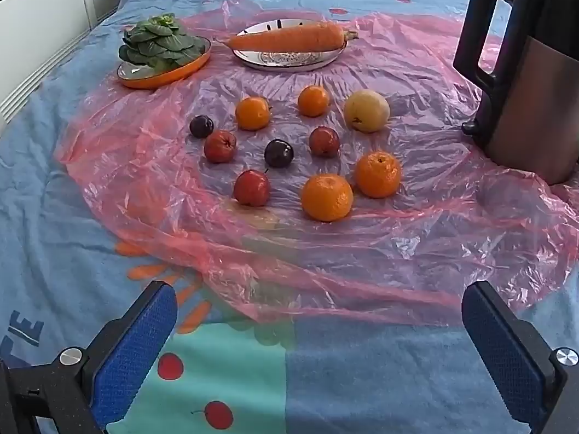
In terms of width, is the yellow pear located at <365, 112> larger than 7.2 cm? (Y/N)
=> N
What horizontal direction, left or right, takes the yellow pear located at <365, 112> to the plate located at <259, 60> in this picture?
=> Left
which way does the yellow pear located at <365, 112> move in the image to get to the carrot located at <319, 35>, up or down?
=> Up
